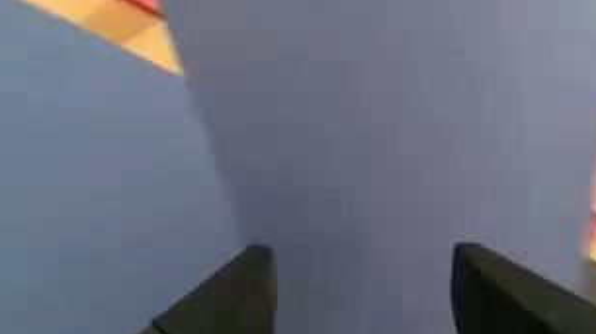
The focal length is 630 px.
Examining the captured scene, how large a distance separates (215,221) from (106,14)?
16.9cm

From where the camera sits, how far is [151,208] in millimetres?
274

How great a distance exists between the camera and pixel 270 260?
98mm

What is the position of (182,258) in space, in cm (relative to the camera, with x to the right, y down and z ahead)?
(-4.7, 3.7, 25.9)

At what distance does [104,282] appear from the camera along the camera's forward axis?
0.237m

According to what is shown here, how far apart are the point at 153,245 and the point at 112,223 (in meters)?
0.019

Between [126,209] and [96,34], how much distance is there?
13.6cm

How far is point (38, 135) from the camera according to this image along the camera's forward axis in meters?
0.283

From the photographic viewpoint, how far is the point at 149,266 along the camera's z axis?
0.250 meters

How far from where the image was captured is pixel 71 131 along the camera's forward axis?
0.292 meters

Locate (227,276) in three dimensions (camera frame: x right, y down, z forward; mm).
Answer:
(-10, 16, 90)

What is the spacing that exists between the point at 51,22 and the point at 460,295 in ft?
1.036

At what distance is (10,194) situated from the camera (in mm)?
253

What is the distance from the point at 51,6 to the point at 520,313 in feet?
1.147

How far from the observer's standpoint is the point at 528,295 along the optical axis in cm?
8.2

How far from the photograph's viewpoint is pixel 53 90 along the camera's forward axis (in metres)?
0.309

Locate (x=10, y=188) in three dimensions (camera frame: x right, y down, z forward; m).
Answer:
(-0.114, 0.009, 0.254)
